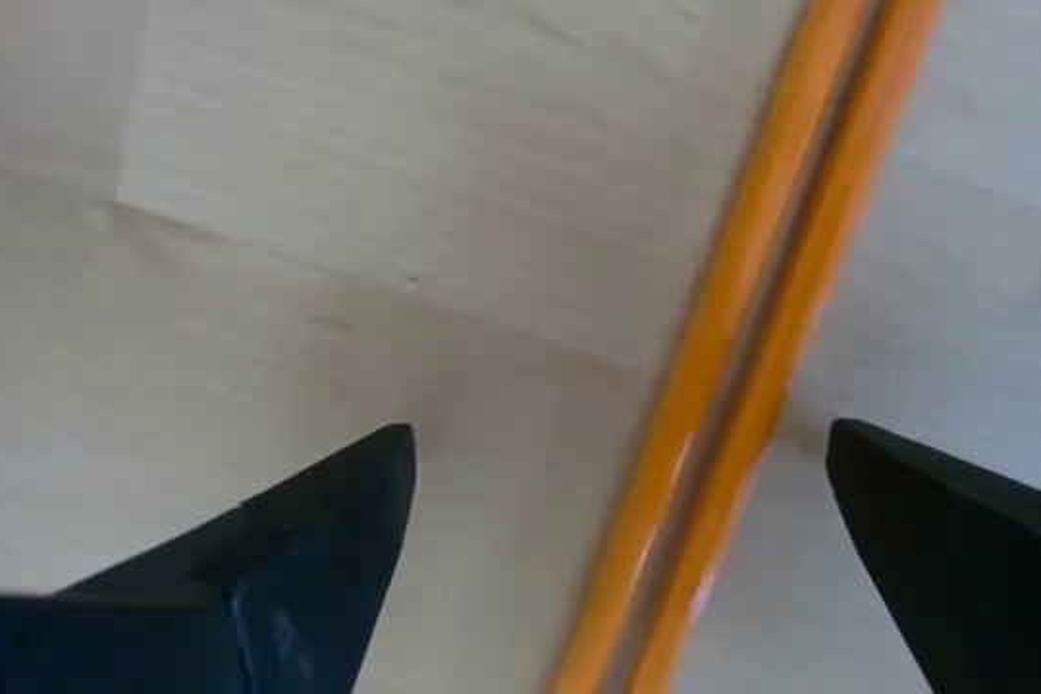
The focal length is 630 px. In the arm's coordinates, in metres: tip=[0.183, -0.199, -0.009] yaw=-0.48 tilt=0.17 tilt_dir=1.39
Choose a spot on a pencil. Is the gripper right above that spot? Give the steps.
Pencil: pixel (760, 367)
Going straight down, the gripper lands at: (629, 437)
Gap right in the image ≈ 0.023 m
Gap up in the image ≈ 0.014 m
Image right, in the arm's axes = (cos(yaw), sin(yaw)) = (cos(-0.48), sin(-0.48)) = (0.887, -0.462)
Image up, in the arm's axes = (-sin(yaw), cos(yaw)) = (0.462, 0.887)
Move = gap right × image right + gap up × image up = 0.023 × (0.887, -0.462) + 0.014 × (0.462, 0.887) = (0.027, 0.002) m
Goal = tip + move = (0.183, -0.199) + (0.027, 0.002) = (0.210, -0.197) m
Length of the move = √(0.027² + 0.002²) = 0.027 m
Lined up (within 0.02 m)? 0.027 ≥ 0.02, so no
